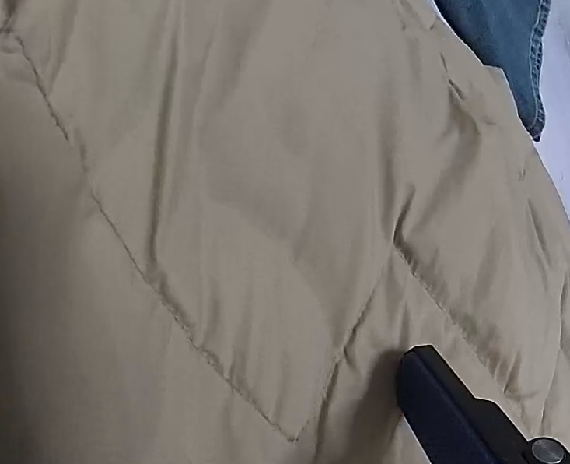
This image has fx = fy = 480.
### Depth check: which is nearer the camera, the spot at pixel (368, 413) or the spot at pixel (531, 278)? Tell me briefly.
The spot at pixel (368, 413) is in front.

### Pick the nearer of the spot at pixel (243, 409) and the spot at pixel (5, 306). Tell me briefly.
The spot at pixel (5, 306) is nearer.

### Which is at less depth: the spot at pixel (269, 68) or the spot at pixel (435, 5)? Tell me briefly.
The nearer one is the spot at pixel (269, 68).

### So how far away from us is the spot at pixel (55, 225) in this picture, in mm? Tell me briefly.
I'd estimate 74 millimeters.

